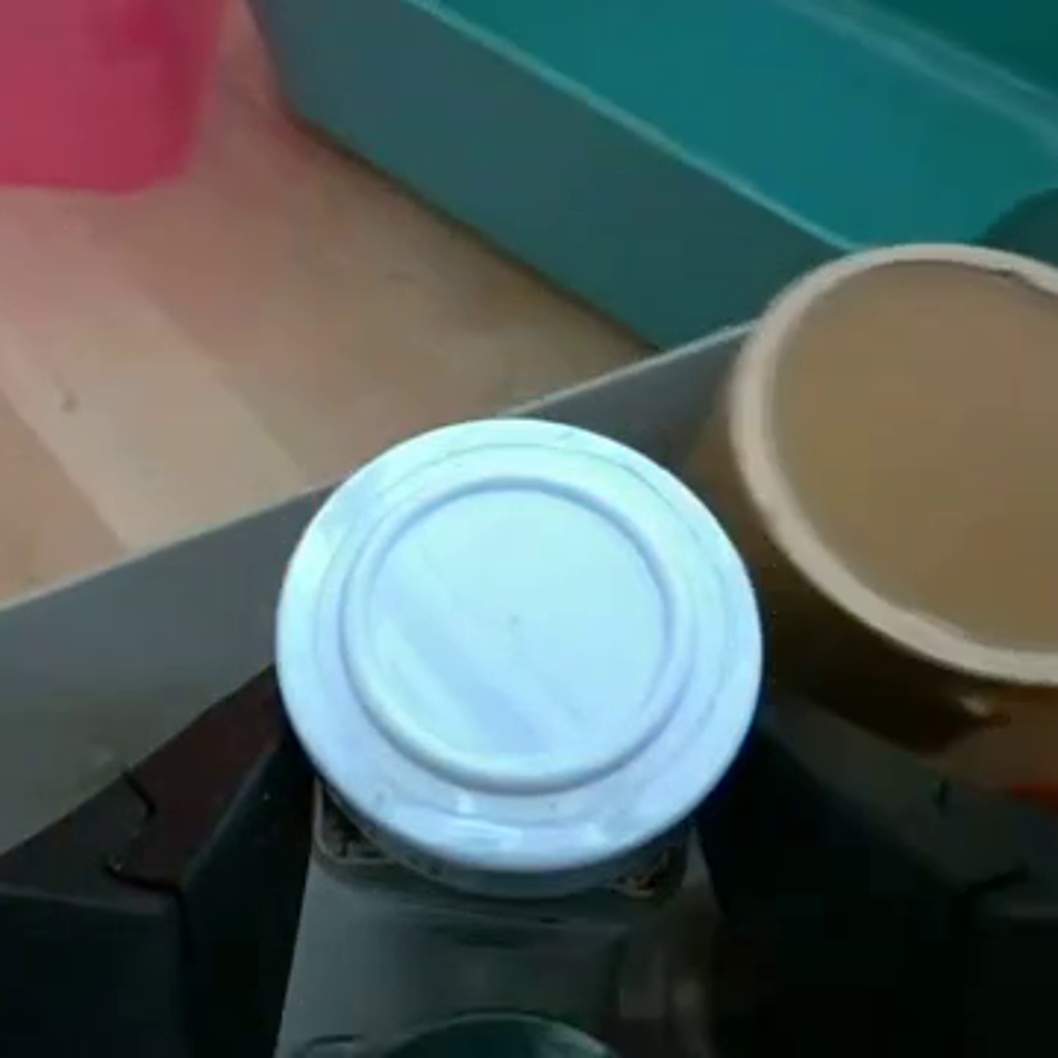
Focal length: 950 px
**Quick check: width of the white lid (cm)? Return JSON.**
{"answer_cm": 4.4}

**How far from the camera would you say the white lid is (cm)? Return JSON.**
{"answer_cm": 8.8}

